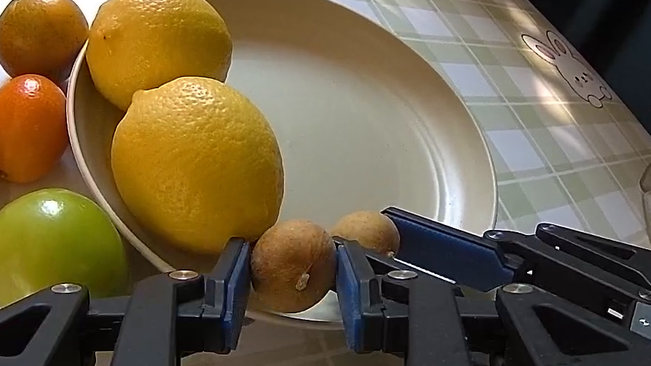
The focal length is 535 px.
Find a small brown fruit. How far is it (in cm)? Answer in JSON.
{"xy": [293, 266], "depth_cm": 13.5}
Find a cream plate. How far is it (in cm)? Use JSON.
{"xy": [373, 108], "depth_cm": 28.0}
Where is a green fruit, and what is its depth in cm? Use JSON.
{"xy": [53, 247], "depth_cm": 13.3}
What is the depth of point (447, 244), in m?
0.180
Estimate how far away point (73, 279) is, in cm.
13.4
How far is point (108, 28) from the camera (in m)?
0.188
